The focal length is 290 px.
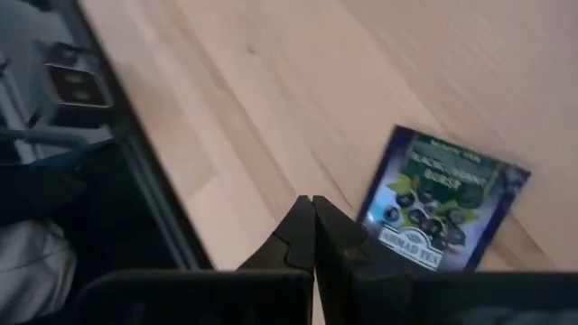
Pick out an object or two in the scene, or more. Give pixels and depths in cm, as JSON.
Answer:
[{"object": "black frame rail", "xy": [154, 181], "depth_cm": 24.4}, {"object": "dark sachet", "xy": [441, 209], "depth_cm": 15.3}]

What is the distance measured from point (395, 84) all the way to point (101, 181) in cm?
27.0

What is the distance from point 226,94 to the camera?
21.4 centimetres

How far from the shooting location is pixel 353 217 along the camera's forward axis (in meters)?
0.176

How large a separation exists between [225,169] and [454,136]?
5.84 inches

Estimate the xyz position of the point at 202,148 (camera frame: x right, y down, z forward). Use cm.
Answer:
(-6.5, -1.0, 22.5)

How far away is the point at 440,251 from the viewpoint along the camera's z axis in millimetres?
153

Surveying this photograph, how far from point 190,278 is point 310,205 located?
6.3 cm

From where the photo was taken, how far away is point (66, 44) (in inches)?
11.23

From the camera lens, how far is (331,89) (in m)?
0.179

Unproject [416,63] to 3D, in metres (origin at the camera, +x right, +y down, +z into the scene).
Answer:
(0.070, -0.053, 0.158)

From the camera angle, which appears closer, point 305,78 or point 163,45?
point 305,78

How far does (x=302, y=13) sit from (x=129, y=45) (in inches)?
6.64

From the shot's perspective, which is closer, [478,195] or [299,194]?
[478,195]

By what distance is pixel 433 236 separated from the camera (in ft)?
0.507

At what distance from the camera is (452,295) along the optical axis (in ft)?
0.117

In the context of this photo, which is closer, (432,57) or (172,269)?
(432,57)

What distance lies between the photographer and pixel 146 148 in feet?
0.828
